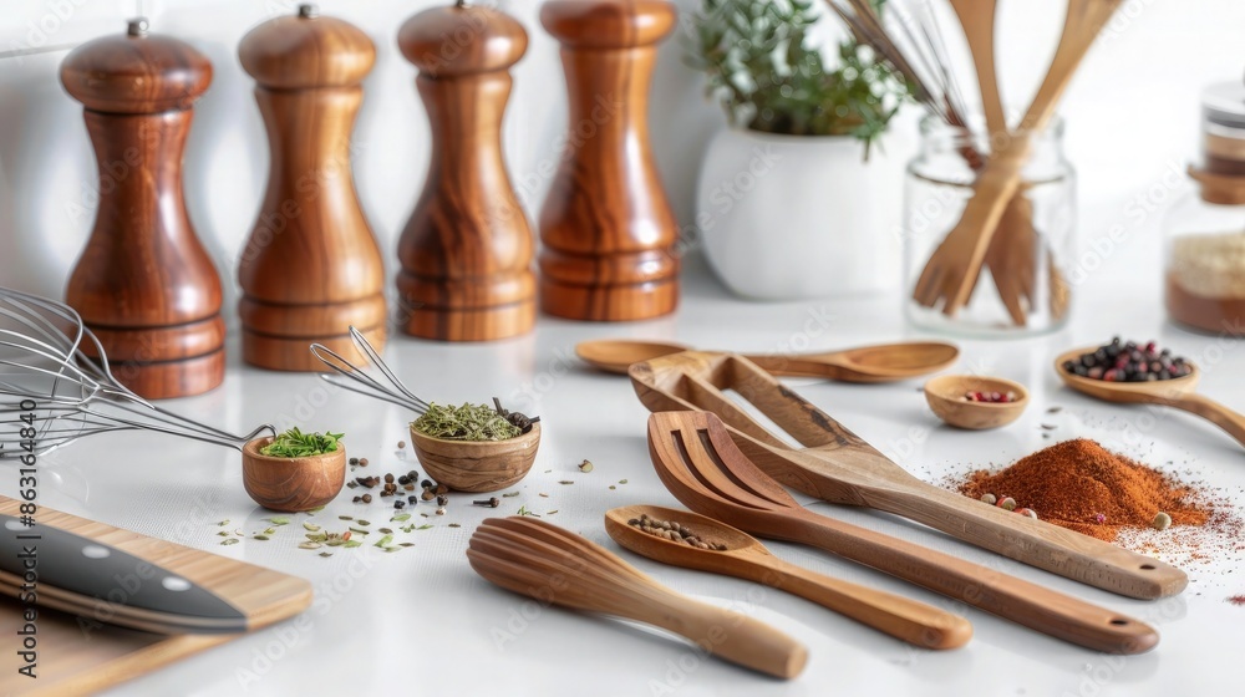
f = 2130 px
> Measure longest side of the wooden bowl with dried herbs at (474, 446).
~5.2 cm
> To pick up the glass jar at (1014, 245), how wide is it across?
~9.4 cm
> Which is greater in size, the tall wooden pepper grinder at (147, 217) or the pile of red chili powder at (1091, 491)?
the tall wooden pepper grinder
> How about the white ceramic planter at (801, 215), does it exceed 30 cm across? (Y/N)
N
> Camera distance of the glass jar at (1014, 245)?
~112.1 cm
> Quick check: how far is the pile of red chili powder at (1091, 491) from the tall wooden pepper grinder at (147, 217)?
~43.8 cm
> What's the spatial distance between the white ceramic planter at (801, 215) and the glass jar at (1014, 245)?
~11.9 cm
